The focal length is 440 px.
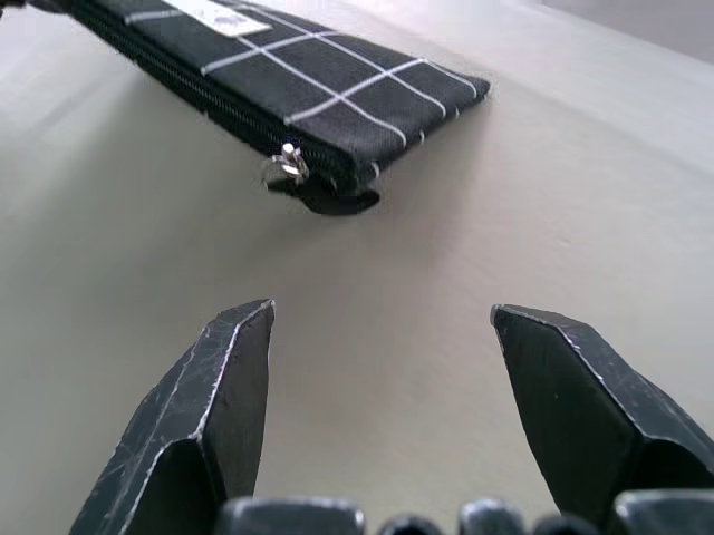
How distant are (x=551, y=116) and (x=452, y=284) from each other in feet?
0.33

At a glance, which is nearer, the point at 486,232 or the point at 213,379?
the point at 213,379

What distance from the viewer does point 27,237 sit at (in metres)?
0.23

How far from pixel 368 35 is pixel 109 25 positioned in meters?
0.14

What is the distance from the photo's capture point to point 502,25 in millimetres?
241

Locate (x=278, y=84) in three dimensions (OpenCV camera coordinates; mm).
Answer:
(-26, -66, 157)

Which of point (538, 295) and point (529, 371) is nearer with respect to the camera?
point (529, 371)

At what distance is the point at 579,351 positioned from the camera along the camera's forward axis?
70 millimetres

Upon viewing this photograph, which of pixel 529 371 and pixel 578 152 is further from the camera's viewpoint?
pixel 578 152

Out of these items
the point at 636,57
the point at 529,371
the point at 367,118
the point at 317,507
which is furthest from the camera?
the point at 636,57

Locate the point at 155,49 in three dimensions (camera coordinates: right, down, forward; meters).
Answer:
(-0.072, -0.080, 0.160)

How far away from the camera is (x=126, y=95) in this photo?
0.886 feet

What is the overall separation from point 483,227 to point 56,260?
209 millimetres

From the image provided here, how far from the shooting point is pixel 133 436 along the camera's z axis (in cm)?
5.8

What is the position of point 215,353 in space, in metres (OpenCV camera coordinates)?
(-0.021, 0.014, 0.069)

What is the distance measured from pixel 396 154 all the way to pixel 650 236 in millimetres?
108

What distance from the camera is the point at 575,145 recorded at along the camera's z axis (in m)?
0.20

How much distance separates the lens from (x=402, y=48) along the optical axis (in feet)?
0.80

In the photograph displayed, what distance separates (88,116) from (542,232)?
26.8 cm

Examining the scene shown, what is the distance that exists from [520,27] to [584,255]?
143 millimetres

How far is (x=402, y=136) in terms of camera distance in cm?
15.3

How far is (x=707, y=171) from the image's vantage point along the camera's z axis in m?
0.18

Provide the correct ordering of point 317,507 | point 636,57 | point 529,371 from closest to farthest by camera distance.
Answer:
point 317,507 → point 529,371 → point 636,57
